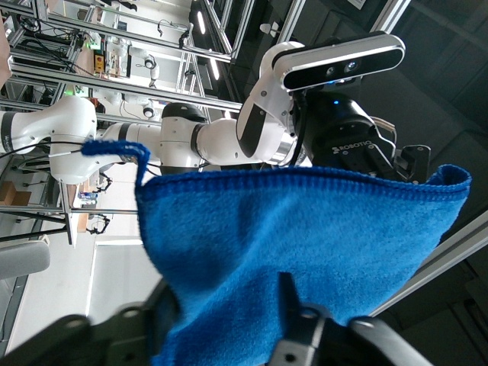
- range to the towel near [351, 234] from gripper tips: 7.6 centimeters
